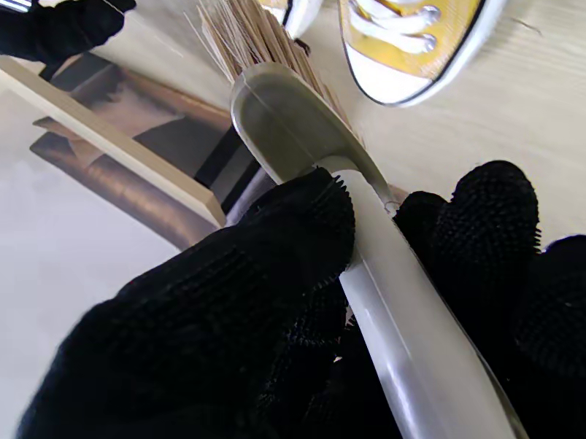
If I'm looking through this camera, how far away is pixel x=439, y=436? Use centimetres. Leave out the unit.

6.6

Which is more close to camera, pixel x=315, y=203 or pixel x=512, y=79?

pixel x=315, y=203

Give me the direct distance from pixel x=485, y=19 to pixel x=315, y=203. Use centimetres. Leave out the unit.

15.0

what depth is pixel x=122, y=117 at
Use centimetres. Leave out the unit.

71.9

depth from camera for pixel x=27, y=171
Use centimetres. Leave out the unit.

67.0

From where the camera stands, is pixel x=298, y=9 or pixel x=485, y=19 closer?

pixel x=485, y=19

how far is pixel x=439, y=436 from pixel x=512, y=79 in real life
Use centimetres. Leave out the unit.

24.1

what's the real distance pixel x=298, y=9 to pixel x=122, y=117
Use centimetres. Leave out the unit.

55.1

